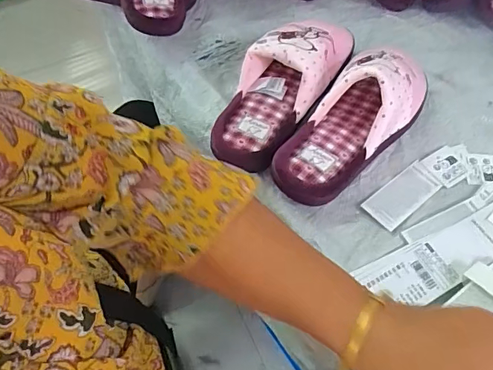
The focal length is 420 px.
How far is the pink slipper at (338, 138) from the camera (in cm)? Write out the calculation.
Edges: (410, 58), (294, 201)
True span parallel to the image plane ≈ 19.3 cm
Span in the image = √((410 − 294)² + (201 − 58)²) = 184 px
Distance from the camera = focal length × true span ÷ span in the image = 420 × 19.3 ÷ 184 = 44.1 cm
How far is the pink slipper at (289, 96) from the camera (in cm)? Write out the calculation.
Edges: (323, 23), (220, 160)
True span parallel to the image plane ≈ 19.5 cm
Span in the image = √((323 − 220)² + (160 − 23)²) = 171 px
Distance from the camera = focal length × true span ÷ span in the image = 420 × 19.5 ÷ 171 = 47.9 cm
